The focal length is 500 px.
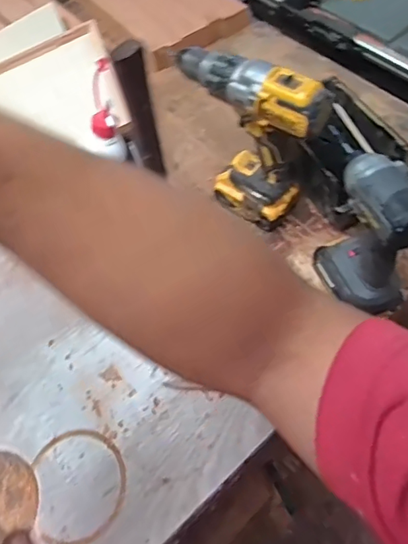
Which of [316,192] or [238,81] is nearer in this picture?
[238,81]

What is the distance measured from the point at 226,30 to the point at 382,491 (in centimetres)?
92.0

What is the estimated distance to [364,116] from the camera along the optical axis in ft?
2.444

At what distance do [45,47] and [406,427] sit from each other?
0.816m

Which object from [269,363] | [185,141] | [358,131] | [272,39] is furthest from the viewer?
[272,39]

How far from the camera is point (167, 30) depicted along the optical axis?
37.30 inches

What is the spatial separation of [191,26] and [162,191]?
2.726 feet

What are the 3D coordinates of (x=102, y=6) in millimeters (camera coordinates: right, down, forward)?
(-224, -581, 1019)

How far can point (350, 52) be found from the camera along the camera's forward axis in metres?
0.979

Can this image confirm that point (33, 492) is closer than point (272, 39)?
Yes

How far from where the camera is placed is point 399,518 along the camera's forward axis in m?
0.247

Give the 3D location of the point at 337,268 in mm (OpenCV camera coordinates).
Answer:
(169, -8, 654)

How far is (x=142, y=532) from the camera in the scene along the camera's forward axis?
1.921 ft

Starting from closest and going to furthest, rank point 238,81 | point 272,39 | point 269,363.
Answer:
point 269,363
point 238,81
point 272,39

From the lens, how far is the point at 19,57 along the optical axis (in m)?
0.812

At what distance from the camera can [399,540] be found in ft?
0.829

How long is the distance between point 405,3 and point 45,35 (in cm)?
69.2

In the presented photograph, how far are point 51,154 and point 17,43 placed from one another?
0.803 metres

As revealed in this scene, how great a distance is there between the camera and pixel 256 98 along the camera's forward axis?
22.14 inches

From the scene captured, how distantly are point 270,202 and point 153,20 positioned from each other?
1.762 ft

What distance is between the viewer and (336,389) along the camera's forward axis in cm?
25.5

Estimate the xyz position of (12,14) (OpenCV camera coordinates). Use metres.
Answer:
(-0.369, -0.495, 0.888)

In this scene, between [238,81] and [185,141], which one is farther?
[185,141]
